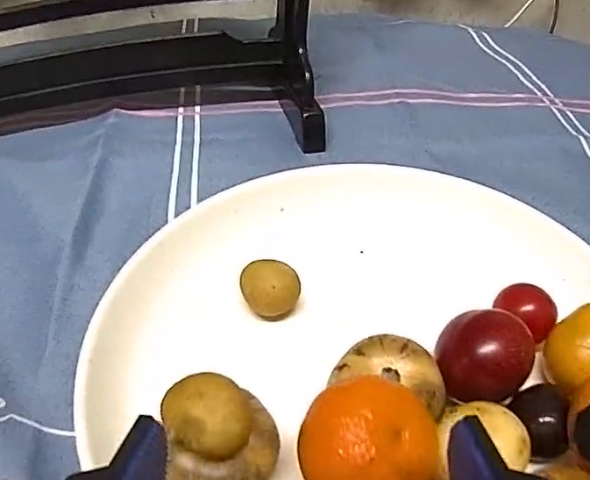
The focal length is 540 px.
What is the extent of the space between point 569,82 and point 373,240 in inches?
13.01

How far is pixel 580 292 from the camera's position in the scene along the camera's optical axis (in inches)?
9.75

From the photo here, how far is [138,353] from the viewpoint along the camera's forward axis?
0.214 meters

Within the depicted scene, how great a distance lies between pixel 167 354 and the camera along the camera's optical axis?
22.3cm

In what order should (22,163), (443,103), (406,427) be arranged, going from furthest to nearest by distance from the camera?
(443,103), (22,163), (406,427)

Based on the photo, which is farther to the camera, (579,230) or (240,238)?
(579,230)

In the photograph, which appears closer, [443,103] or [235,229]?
[235,229]

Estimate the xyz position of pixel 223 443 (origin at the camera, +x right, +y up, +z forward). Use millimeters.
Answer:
(-22, -61, 154)

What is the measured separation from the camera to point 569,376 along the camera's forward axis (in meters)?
0.200

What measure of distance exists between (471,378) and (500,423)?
29 millimetres

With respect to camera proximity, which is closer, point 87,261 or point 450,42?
point 87,261

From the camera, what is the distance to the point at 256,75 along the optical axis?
0.409m

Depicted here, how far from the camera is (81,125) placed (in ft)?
1.288

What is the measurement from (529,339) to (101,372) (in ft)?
0.558

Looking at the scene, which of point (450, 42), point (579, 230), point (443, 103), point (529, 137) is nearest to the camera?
point (579, 230)

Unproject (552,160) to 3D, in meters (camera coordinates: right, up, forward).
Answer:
(0.190, 0.062, 0.366)

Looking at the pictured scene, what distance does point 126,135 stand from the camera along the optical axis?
38.3 cm

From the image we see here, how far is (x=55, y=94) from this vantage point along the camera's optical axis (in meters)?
0.378

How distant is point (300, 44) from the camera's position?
15.30 inches

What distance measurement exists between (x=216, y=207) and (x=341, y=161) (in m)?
0.132

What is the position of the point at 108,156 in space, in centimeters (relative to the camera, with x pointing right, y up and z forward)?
(-13.0, 6.0, 35.9)

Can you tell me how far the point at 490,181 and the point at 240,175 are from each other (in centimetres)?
16.8

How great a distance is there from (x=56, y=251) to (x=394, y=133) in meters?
0.247
